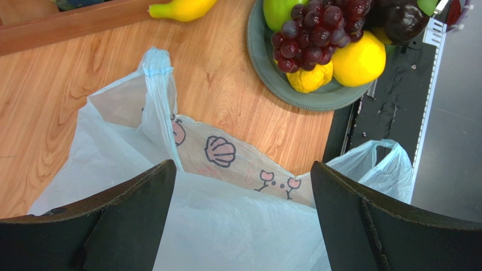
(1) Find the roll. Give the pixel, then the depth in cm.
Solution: I'd need a view that shows the roll, and this one doesn't.
(2) I need the distance from the fingertips to the black base rail. A rough figure will do. Tell me briefly.
Solution: Around 35 cm, I'd say.
